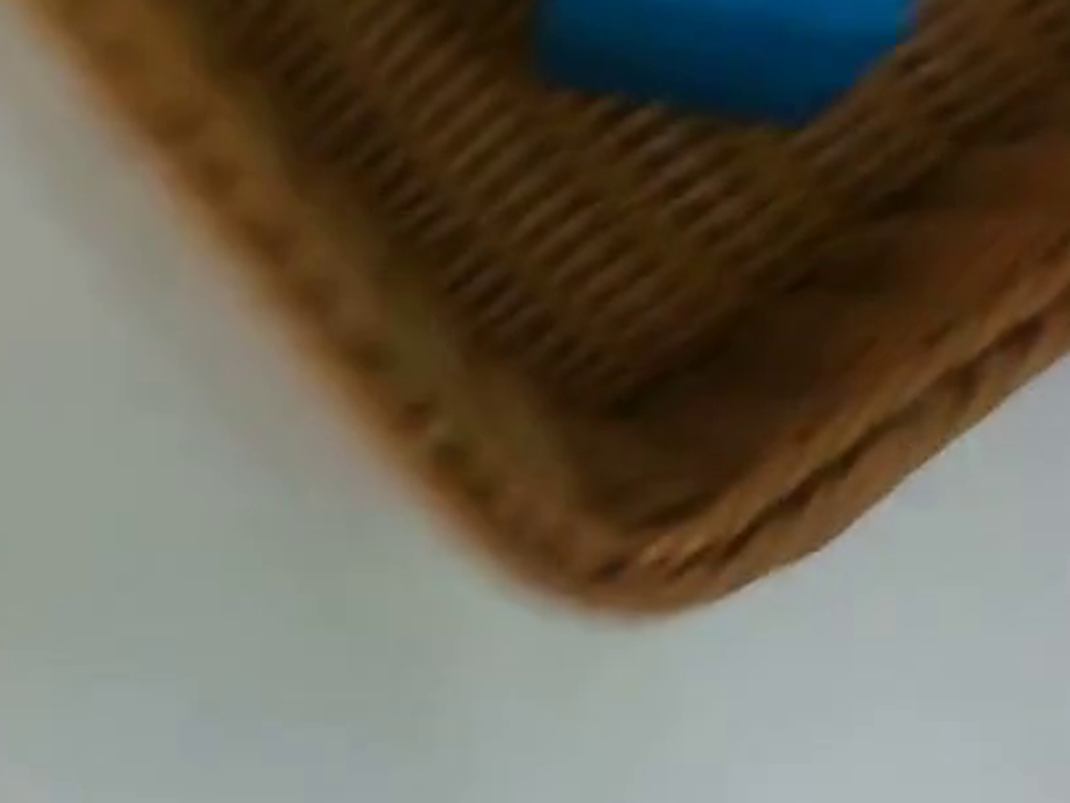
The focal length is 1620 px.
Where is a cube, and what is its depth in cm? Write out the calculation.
Position in the image: (727, 9)
Edge pixels: (535, 22), (912, 22)
Apparent size = 912 − 535 = 377 px
Real size ≈ 5.6 cm
Distance = focal length × real size / apparent size = 1620 × 5.6 / 377 = 24.1 cm
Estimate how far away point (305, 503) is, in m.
0.305
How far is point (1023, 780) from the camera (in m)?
0.308
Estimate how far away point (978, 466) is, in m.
0.307
